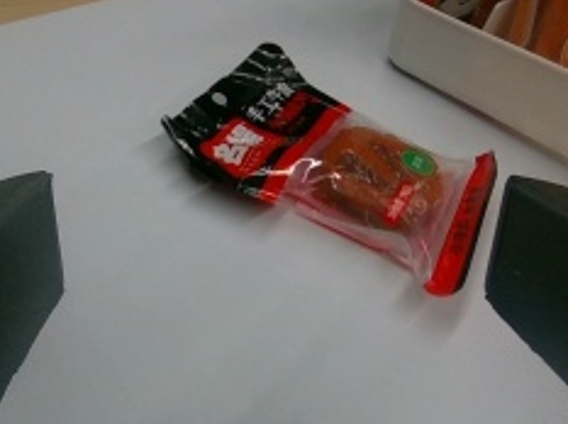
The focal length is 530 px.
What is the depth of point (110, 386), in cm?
18.0
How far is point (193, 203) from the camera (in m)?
0.246
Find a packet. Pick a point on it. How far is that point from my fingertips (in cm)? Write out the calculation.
Where the fingertips would meet: pixel (264, 199), depth ≈ 10.8 cm
Packet: pixel (269, 135), depth ≈ 27.2 cm
Ahead = object depth − fingertip depth = 27.2 − 10.8 = 16.4 cm
Right of the fingertips ≈ 1.0 cm
Down from the fingertips ≈ -4.0 cm
Straight-line distance = √(ahead² + right² + down²) = √(16.4² + 1.0² + (-4.0)²) = 16.9 cm
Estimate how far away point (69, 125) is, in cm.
27.0
